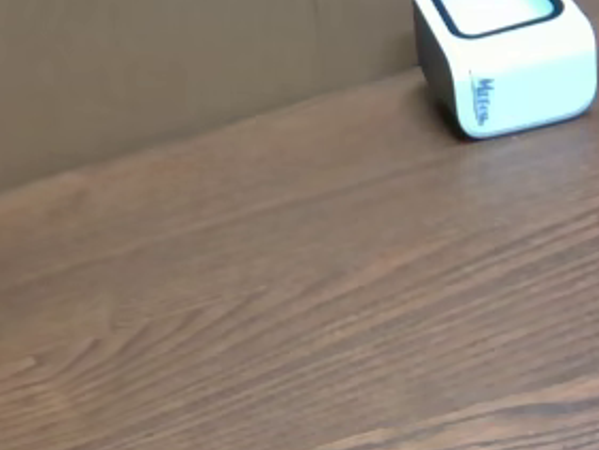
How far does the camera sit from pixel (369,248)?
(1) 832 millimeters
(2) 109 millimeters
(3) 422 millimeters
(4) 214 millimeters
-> 3
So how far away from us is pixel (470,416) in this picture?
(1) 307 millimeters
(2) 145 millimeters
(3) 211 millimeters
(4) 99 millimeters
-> 1
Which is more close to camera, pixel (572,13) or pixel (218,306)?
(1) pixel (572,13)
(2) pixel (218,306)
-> 2
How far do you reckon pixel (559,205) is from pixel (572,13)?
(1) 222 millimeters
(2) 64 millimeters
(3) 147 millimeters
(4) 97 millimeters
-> 3
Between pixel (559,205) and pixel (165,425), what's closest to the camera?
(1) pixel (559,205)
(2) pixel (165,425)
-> 2
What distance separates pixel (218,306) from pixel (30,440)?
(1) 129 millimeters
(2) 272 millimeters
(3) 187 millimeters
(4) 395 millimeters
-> 1
